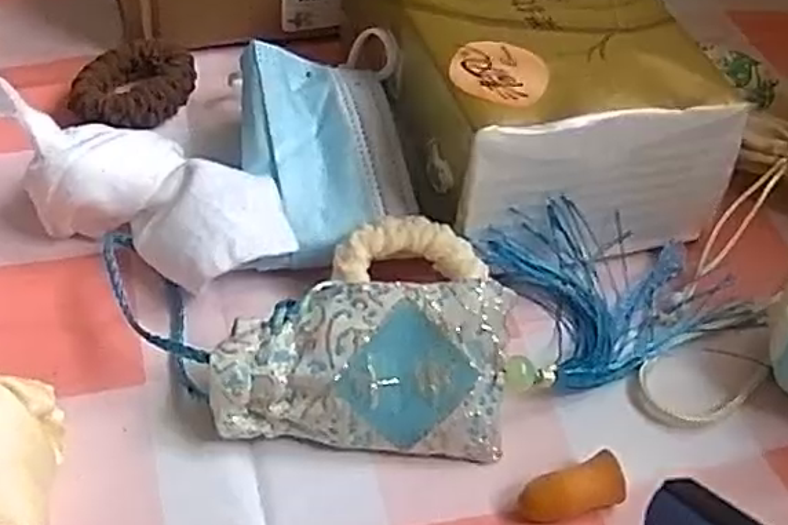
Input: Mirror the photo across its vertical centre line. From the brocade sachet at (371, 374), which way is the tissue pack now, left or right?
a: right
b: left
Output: b
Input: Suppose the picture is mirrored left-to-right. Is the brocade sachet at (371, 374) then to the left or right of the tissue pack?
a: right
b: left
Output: a
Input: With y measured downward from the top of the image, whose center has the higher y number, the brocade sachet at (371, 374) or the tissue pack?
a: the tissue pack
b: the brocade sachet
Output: b
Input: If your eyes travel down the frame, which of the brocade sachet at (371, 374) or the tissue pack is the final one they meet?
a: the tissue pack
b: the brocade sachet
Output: b
